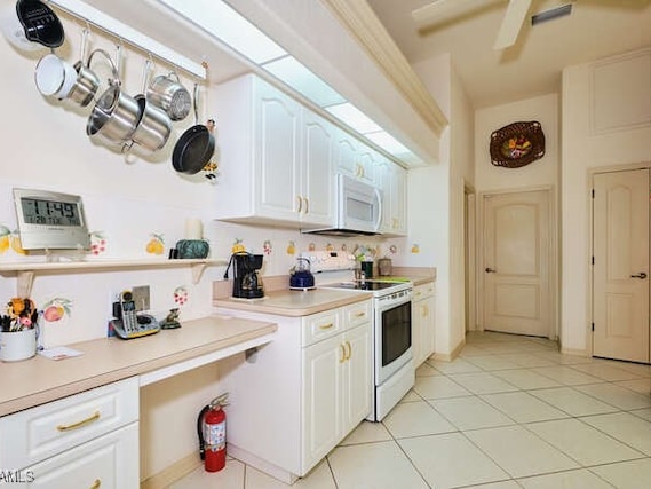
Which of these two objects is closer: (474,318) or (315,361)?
(315,361)

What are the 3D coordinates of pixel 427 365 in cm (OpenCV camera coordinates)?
(105, 126, 359)

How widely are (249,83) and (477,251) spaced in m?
4.30

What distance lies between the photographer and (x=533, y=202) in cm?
472

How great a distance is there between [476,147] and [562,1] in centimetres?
222

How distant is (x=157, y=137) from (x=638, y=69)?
4.81 meters

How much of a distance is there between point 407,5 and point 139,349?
325cm

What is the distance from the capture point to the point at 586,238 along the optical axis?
3.91m

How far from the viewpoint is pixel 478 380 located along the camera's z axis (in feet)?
10.4

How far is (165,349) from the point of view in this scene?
1.31m

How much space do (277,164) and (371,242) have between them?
2.08 meters

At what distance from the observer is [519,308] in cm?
485

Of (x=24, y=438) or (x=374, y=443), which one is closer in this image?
(x=24, y=438)

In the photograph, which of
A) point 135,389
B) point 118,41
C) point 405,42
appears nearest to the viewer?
point 135,389

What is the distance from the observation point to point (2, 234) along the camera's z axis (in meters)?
1.22

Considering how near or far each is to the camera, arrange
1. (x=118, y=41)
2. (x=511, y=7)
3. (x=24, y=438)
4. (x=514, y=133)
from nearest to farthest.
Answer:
(x=24, y=438) < (x=118, y=41) < (x=511, y=7) < (x=514, y=133)

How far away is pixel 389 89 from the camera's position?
8.09 ft

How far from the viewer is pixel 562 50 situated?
3.68 metres

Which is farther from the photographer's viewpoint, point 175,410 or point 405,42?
point 405,42

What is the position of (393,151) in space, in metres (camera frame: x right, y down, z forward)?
(0.64, -0.89, 3.30)

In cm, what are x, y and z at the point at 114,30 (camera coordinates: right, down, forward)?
(-85, -87, 138)

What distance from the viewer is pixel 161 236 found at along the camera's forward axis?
1.73 metres

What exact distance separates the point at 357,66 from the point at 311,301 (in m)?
1.41
